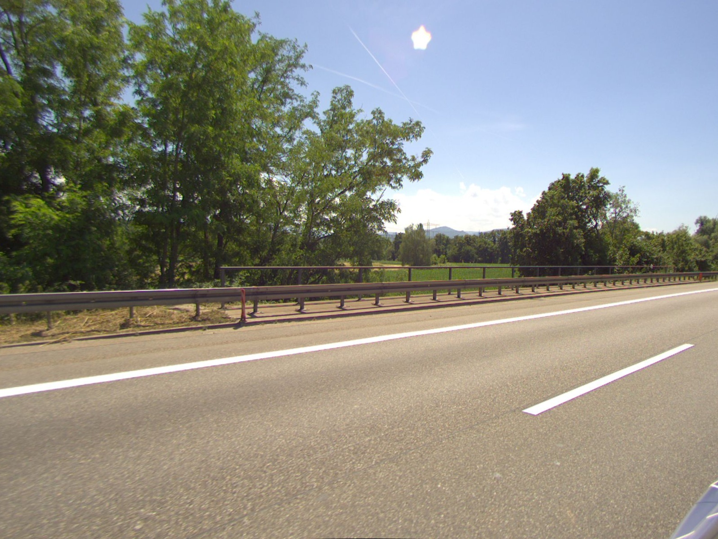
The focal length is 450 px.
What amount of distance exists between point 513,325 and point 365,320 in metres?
3.39

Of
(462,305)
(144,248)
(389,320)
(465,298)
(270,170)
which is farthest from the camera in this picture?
(270,170)

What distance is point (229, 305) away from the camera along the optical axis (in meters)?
11.4

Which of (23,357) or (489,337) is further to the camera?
(489,337)

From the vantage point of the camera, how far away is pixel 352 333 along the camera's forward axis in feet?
28.5

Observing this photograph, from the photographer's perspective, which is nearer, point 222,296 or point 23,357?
point 23,357

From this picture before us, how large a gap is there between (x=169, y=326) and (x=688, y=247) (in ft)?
193

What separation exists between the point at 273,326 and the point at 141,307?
9.29ft

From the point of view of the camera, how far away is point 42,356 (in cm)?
645

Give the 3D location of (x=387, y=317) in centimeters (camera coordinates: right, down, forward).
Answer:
(70, 116, 1115)

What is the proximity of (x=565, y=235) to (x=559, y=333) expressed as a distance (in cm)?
3344

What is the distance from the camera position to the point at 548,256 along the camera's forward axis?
45870 mm

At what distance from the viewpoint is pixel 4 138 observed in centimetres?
1503

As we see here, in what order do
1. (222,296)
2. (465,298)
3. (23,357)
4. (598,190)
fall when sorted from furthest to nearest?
1. (598,190)
2. (465,298)
3. (222,296)
4. (23,357)

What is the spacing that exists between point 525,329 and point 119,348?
7.80 m

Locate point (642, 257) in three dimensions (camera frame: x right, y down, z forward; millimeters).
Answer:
(27141, -1148, 42052)

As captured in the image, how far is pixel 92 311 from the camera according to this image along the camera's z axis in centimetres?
993

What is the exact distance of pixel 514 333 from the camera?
915 centimetres

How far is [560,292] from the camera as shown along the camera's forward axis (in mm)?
18947

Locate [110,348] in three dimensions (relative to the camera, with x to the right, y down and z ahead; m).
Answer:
(-3.89, 1.20, 7.08)

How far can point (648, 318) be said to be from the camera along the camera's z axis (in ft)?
38.4

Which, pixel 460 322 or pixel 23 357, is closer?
pixel 23 357

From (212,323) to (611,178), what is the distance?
45.2 m
